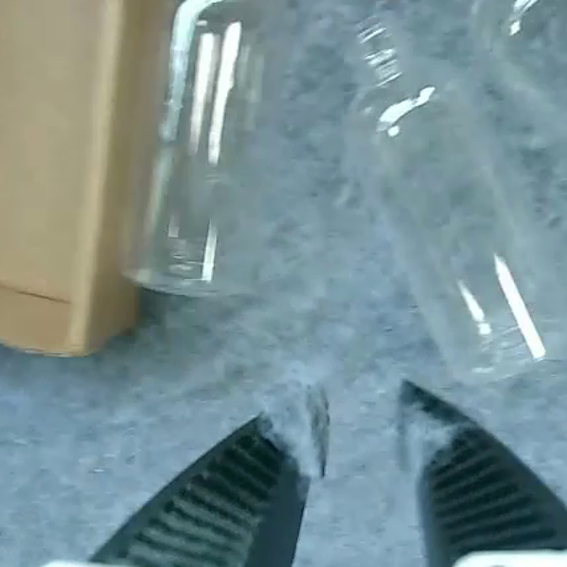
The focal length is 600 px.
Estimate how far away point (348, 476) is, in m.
0.23
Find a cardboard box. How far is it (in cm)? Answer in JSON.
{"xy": [39, 85], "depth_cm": 20.9}
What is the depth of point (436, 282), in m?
0.21
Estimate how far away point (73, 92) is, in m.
0.21
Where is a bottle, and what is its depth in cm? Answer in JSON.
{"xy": [490, 291], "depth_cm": 20.7}
